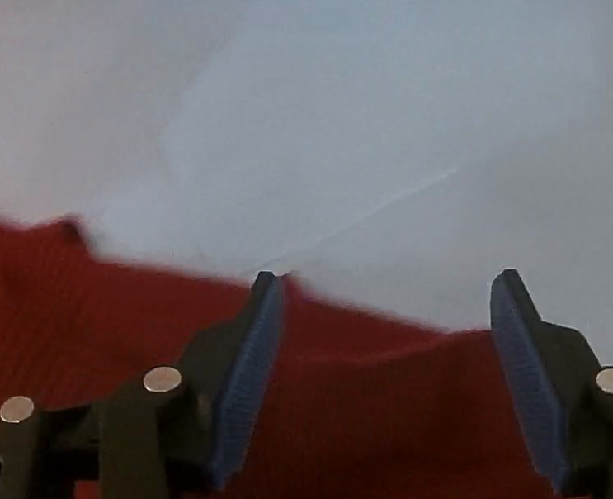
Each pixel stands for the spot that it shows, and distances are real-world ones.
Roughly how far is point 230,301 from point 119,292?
0.205 ft

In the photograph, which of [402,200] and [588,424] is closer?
[588,424]

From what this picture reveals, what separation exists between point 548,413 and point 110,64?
40.4 cm

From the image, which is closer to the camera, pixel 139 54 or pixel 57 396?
pixel 57 396

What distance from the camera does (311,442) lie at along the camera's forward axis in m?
0.185

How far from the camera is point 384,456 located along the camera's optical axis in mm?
181

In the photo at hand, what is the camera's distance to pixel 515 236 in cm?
22.9

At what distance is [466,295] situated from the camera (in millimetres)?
220

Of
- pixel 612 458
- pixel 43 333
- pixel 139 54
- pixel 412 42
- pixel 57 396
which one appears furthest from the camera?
pixel 139 54

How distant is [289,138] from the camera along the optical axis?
0.292m

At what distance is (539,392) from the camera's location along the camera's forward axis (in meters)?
0.082

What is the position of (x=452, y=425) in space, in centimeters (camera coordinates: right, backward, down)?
(5.2, -17.9, 6.8)

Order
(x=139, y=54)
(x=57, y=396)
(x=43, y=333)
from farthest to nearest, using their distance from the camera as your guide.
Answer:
(x=139, y=54) → (x=43, y=333) → (x=57, y=396)

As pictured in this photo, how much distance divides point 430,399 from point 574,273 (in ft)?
0.304

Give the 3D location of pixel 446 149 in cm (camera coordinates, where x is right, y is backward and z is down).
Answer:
(7.6, -26.4, -5.3)

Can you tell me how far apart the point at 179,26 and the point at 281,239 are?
0.239 meters

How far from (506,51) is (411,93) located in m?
0.075

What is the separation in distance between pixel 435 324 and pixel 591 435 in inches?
5.78

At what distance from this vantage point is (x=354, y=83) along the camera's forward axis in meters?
0.306

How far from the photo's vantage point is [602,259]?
0.211 metres

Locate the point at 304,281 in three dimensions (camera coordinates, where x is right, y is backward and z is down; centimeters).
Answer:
(-0.1, -24.1, 1.5)

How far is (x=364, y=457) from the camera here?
18.1 centimetres

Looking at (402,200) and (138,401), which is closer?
(138,401)
